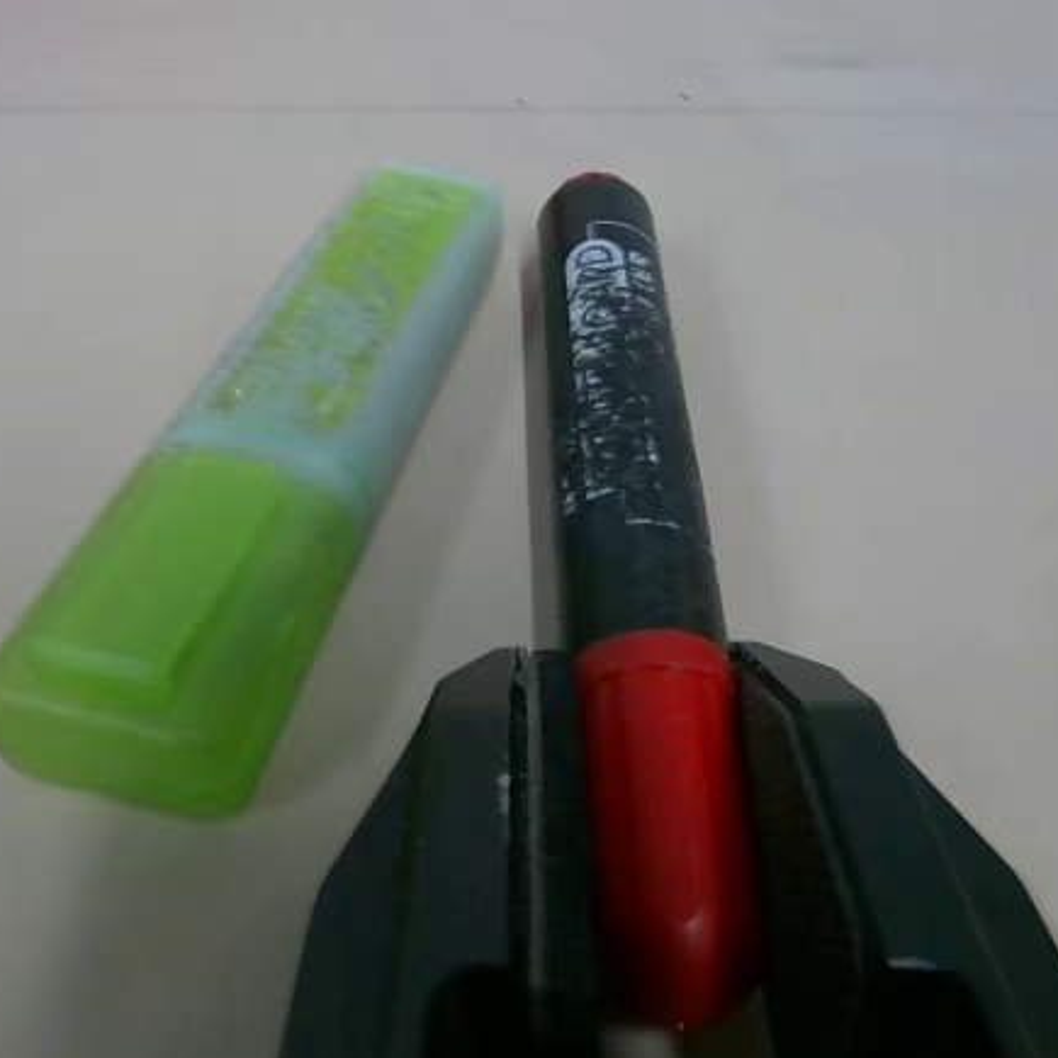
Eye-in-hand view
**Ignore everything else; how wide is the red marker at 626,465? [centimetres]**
About 1.5 centimetres across.

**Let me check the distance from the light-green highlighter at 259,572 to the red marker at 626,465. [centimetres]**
Around 4.1 centimetres, point to point.

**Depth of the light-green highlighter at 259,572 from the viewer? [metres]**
About 0.096 metres.

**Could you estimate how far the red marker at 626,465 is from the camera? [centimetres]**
10.7 centimetres or so.

